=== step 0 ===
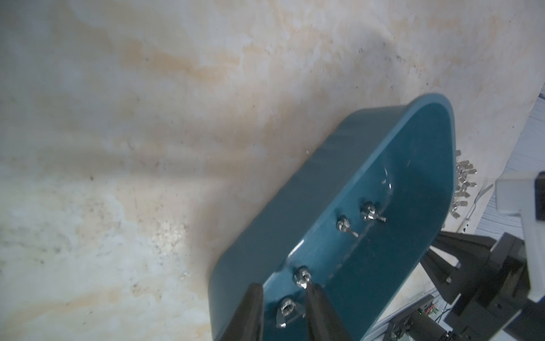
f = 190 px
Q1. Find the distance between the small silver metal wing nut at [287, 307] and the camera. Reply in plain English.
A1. I'd say 214 millimetres.

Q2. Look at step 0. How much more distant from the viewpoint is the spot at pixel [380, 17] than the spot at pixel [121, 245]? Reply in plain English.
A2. Depth difference is 44 millimetres.

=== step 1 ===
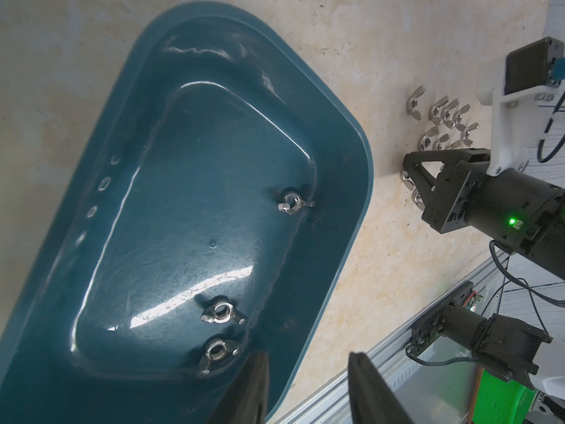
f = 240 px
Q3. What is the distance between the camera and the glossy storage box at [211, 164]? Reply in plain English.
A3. It's about 185 millimetres away.

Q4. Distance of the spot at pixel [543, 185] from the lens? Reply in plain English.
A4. Roughly 166 millimetres.

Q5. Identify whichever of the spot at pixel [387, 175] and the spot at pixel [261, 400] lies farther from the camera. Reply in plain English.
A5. It's the spot at pixel [387, 175].

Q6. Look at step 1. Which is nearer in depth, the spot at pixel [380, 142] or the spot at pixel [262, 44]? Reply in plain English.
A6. The spot at pixel [262, 44], I think.

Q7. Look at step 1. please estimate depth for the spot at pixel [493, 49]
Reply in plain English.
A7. Estimated at 344 millimetres.

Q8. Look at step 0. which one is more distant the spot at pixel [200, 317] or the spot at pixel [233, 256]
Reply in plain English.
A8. Farther: the spot at pixel [200, 317]

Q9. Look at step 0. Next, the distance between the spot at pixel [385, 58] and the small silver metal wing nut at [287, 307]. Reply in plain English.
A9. That's roughly 260 millimetres.

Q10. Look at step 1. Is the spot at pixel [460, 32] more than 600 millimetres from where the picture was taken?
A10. no

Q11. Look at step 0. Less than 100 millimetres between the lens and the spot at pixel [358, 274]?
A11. no

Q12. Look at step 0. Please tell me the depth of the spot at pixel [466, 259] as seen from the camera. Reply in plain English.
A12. The depth is 182 millimetres.

